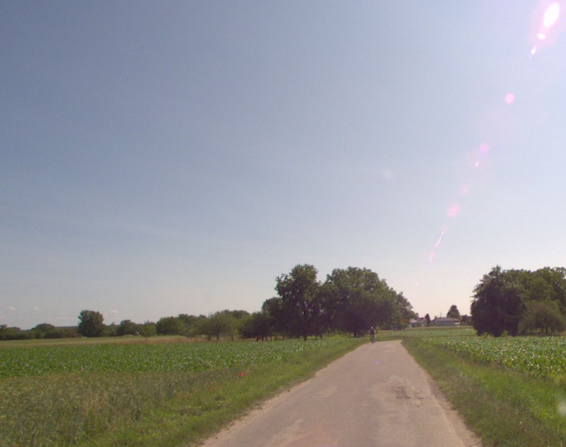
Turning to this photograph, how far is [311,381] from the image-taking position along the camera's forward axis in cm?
1346

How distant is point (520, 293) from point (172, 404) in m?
60.9

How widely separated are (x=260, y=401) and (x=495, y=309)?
187 ft

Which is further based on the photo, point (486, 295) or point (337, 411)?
point (486, 295)

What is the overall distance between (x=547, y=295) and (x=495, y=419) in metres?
67.0

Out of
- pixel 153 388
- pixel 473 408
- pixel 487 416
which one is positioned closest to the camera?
pixel 487 416

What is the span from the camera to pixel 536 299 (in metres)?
60.0

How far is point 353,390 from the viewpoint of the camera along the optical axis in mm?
10457

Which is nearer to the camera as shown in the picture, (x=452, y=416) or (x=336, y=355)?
(x=452, y=416)

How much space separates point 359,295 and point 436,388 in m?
66.8

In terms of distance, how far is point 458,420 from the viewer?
257 inches

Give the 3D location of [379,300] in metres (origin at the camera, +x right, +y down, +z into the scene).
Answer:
(15.38, 11.77, 73.92)

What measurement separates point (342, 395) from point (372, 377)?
138 inches

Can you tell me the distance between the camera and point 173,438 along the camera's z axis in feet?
21.1

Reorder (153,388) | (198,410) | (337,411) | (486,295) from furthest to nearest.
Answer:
(486,295)
(153,388)
(198,410)
(337,411)

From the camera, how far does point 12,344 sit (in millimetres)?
88365

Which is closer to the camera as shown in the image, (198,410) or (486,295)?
(198,410)

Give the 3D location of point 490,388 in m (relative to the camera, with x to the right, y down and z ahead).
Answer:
(3.73, 2.88, 7.73)

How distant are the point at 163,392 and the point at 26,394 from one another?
2325 millimetres

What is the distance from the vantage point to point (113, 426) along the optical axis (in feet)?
25.3

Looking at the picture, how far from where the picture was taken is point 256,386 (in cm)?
1175

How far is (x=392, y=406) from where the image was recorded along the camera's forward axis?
26.7 feet

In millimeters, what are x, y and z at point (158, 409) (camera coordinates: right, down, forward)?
(-2339, 3511, 9433)
